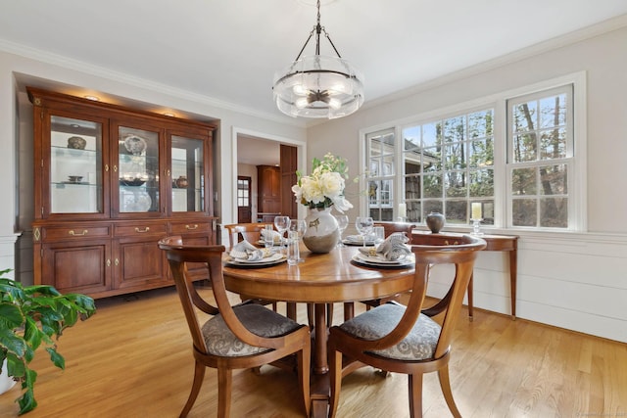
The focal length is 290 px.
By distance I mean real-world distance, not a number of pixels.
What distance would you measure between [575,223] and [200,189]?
3.95 meters

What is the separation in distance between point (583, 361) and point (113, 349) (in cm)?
331

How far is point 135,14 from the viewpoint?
7.13ft

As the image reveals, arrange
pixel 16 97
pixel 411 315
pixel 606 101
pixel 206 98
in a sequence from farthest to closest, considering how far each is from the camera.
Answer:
pixel 206 98 > pixel 16 97 > pixel 606 101 > pixel 411 315

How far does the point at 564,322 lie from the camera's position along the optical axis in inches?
98.3

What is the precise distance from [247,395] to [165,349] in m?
0.89

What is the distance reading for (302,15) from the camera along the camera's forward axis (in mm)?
2195

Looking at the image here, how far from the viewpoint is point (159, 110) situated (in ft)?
11.9

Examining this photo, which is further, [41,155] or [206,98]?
[206,98]

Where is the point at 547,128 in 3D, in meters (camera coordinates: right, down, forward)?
(2.14, -0.73, 2.69)

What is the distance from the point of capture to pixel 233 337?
131 cm

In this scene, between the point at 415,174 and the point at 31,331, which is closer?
the point at 31,331

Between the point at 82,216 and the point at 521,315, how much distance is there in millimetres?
4342

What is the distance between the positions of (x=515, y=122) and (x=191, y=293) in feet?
10.5

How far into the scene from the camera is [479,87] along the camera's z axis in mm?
3045

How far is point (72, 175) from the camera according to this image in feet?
9.73

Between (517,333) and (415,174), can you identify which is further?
(415,174)

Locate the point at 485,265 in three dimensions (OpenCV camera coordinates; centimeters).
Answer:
(175, 58, 299)

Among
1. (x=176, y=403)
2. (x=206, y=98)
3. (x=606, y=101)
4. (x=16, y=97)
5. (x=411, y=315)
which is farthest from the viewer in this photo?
(x=206, y=98)

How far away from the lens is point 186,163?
3766 millimetres

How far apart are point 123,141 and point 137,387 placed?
8.46ft

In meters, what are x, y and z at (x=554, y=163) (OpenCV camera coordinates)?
(2.16, -0.40, 2.63)

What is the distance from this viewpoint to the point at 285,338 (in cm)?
133
